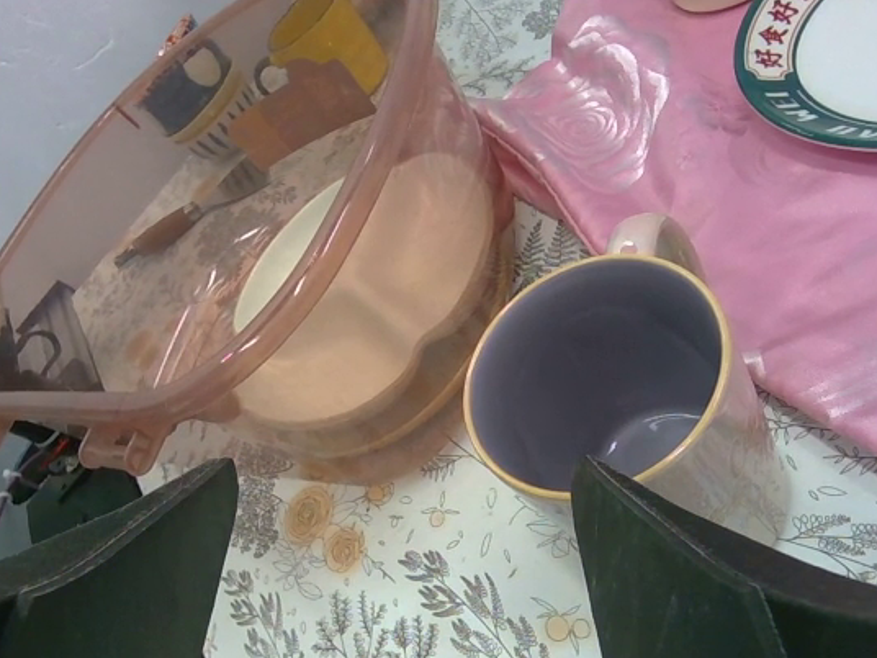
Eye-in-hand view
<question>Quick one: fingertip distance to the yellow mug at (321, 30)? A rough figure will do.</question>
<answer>42 centimeters</answer>
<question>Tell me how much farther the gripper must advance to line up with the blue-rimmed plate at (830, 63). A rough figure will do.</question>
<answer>26 centimeters</answer>
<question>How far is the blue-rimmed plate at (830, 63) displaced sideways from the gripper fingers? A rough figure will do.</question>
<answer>22 centimeters to the right</answer>
